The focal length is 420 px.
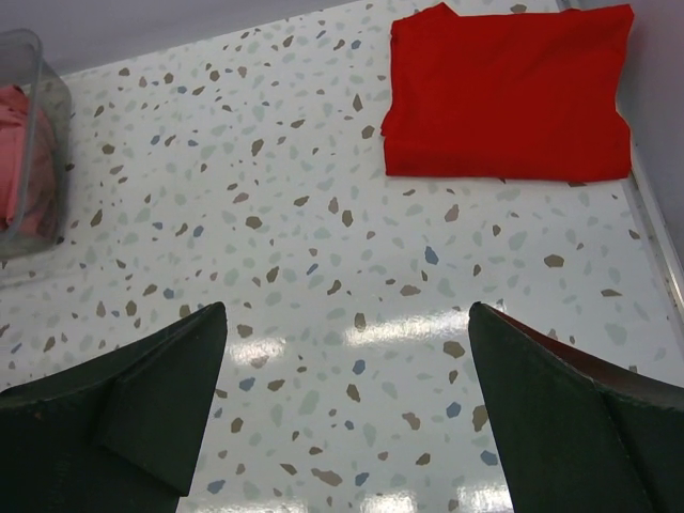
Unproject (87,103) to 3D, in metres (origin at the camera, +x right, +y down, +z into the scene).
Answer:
(-0.381, -0.231, 0.601)

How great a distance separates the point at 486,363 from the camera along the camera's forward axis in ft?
0.43

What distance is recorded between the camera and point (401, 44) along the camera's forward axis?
1.657 feet

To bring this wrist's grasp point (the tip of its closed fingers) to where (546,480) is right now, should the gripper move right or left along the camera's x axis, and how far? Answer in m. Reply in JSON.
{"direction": "right", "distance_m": 0.045}

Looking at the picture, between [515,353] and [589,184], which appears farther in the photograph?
[589,184]

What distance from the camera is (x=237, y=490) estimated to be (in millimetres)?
413

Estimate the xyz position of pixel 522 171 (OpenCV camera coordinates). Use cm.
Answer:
(18.2, -9.7, 44.3)

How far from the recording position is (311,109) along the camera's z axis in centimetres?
52.8

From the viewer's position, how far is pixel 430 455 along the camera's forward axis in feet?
1.29

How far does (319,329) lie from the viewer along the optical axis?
1.463 ft

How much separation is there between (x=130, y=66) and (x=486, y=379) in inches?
26.78

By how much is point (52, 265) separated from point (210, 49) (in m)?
0.36

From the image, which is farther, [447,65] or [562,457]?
[447,65]

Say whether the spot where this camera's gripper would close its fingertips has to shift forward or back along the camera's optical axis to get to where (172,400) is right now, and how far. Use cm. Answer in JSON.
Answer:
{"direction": "back", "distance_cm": 4.5}

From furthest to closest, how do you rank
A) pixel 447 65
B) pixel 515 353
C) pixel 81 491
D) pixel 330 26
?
pixel 330 26 → pixel 447 65 → pixel 515 353 → pixel 81 491

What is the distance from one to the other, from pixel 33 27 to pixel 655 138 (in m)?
0.80

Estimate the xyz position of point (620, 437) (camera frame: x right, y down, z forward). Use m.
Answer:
(0.043, 0.028, 0.066)

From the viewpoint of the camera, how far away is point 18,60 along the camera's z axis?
565mm

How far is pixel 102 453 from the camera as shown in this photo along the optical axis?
0.247ft

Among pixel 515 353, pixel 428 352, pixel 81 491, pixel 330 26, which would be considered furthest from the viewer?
pixel 330 26

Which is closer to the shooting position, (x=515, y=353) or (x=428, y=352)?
(x=515, y=353)

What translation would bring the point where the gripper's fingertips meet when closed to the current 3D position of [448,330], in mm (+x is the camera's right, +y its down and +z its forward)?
(100, 50, 273)

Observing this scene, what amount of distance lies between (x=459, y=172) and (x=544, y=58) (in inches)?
6.06

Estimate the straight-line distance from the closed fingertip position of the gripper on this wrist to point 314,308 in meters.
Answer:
0.31

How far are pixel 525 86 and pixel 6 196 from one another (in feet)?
2.06

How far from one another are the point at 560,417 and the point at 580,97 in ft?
1.49

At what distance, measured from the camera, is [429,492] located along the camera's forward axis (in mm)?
384
